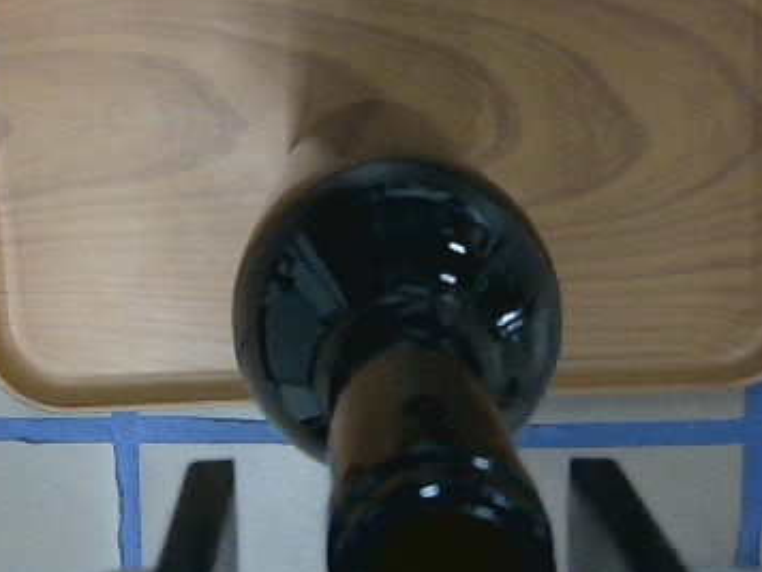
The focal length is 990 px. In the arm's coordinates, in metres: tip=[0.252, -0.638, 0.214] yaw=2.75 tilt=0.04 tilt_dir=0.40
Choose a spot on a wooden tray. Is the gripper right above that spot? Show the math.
Wooden tray: at (277, 5)
Spot straight below the gripper: (399, 513)
Error right in the picture: about -0.034 m
Error up in the picture: about 0.085 m
Picture right, in the arm's axes = (cos(yaw), sin(yaw)) = (cos(2.75), sin(2.75)) = (-0.924, 0.382)
Picture up, in the arm's axes = (-sin(yaw), cos(yaw)) = (-0.382, -0.924)
Move = error right * picture right + error up * picture up = -0.034 * (-0.924, 0.382) + 0.085 * (-0.382, -0.924) = (-0.001, -0.092) m
New position = tip + move = (0.252, -0.638) + (-0.001, -0.092) = (0.251, -0.730) m
Length of the move = sqrt((-0.001)^2 + (-0.092)^2) = 0.092 m
Lined up (within 0.02 m)? 0.092 >= 0.02, so no
